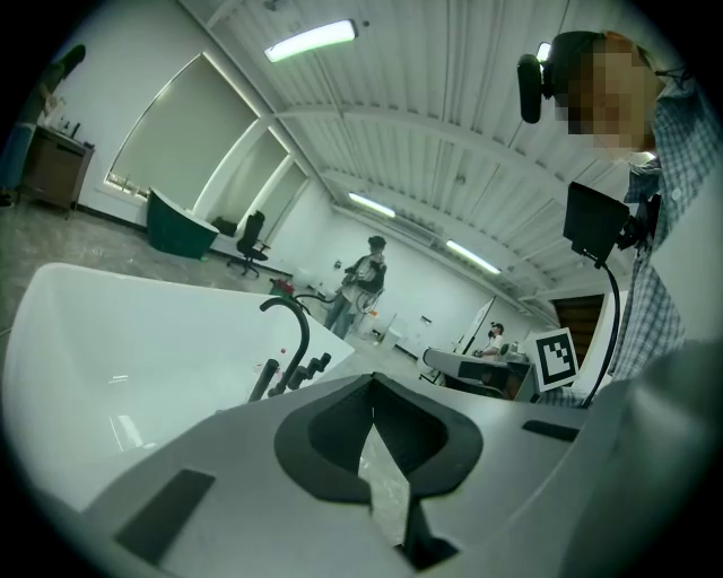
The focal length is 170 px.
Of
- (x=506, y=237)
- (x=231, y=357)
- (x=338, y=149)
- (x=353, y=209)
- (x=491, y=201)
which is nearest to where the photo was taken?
(x=231, y=357)

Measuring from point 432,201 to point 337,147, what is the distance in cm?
203.1

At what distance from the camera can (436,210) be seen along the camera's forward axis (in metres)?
2.857

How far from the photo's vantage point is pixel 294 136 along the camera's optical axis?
2.442 meters

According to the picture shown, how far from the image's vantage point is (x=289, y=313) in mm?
1310

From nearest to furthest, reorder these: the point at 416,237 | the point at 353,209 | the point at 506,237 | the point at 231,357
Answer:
the point at 231,357
the point at 506,237
the point at 416,237
the point at 353,209

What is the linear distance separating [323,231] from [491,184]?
14.694 ft

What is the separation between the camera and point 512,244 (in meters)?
2.334

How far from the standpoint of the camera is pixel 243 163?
2275 mm

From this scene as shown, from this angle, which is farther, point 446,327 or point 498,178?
point 446,327

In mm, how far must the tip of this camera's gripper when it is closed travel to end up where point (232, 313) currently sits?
1160

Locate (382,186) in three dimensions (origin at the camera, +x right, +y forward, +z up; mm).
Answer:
(325, 3172, 2055)

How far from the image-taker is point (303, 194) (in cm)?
378.4

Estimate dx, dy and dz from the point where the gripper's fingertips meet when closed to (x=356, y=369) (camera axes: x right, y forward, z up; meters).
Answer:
(-0.142, 2.051, -1.056)

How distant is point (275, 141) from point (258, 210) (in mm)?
1432

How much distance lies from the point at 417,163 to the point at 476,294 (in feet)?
11.063

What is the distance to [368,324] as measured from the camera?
378.5 centimetres

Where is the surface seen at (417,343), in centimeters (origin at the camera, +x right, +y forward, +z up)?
(130.8, 416.1, -144.8)

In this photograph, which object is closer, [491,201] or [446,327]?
[491,201]

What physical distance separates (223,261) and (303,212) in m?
2.335

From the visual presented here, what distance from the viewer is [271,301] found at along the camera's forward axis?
0.475 metres

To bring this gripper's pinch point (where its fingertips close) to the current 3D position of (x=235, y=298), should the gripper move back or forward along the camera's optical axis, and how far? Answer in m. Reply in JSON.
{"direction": "forward", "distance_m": 0.789}

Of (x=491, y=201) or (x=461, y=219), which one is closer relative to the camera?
(x=491, y=201)

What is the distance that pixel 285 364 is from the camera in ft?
3.629

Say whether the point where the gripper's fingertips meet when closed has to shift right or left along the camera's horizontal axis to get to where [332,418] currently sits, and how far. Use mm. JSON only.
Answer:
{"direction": "left", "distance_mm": 27}

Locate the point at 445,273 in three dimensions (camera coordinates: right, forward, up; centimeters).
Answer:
(203.0, 413.6, 35.3)

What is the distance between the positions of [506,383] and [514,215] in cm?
272.9
